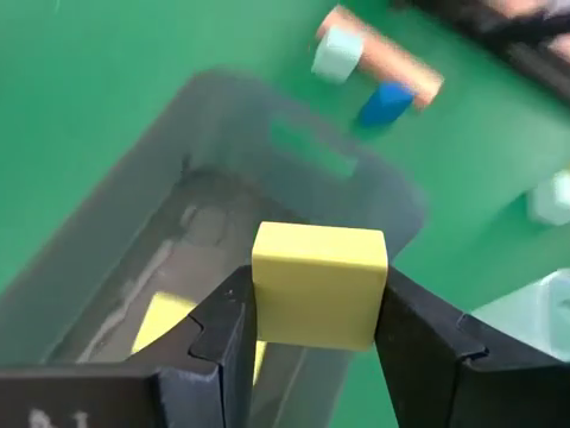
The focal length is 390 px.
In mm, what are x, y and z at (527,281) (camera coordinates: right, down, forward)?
(201, 56, 321)

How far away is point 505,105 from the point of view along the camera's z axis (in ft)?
1.327

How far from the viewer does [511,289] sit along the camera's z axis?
312mm

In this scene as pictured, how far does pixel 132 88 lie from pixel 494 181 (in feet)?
1.042

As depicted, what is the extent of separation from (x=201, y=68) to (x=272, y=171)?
11.0cm

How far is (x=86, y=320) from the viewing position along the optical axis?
204 millimetres

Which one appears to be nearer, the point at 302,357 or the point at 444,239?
the point at 302,357

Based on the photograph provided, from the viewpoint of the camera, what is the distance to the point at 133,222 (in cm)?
23.4

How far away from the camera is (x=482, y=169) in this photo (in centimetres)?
35.7

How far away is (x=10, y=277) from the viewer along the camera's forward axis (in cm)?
20.2

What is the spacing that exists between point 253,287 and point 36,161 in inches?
8.18

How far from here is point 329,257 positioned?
0.292 ft

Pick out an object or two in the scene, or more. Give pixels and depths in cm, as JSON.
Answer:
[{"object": "yellow cube", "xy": [320, 285], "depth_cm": 9.1}]

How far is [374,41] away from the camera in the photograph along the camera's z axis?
0.346 meters

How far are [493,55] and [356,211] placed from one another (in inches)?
12.12

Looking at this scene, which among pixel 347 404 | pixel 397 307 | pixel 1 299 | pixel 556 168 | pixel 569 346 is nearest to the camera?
pixel 397 307

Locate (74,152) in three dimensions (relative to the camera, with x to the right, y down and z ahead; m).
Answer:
(-0.134, -0.039, 0.240)

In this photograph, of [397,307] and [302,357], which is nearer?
[397,307]
